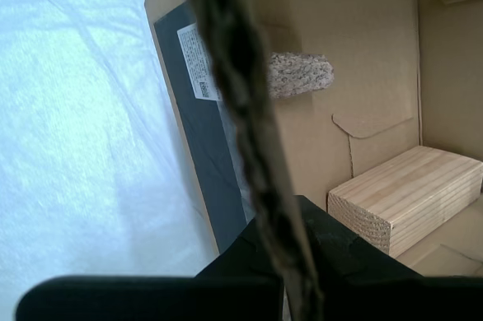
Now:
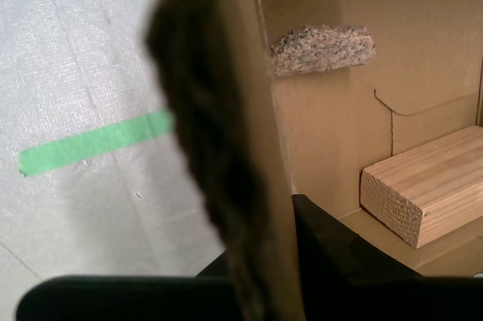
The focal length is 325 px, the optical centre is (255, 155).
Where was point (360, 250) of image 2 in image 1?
on the gripper
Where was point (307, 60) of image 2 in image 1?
[274, 85]
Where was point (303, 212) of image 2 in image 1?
on the gripper
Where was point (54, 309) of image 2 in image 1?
on the gripper
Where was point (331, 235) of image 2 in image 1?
on the gripper
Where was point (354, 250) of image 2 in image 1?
on the gripper
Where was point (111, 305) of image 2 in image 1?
on the gripper
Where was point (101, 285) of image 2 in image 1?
on the gripper
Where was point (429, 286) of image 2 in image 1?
on the gripper
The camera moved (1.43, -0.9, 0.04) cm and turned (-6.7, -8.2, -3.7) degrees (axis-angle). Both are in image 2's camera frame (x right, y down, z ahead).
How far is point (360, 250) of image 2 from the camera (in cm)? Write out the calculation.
Same point in image 1: it moves with the camera, so can't triangulate
Estimated depth ≈ 6.6 cm
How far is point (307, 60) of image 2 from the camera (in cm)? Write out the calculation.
Same point in image 1: (274, 85)
Lens distortion: small
Corrected for the turn = (274, 85) rotated by (6.7, 8.2, 3.7) degrees = (329, 45)
Shift in x = 329 − 307 = 22 px
Pixels from centre = 329 − 255 = 74 px
Depth = (focal length × move right − pixels from centre × move ahead) ÷ shift = (325 × 1.43 − 74 × 0.04) ÷ 22 = (464.75 − 2.96) ÷ 22 = 461.79 ÷ 22 = 21.0 cm
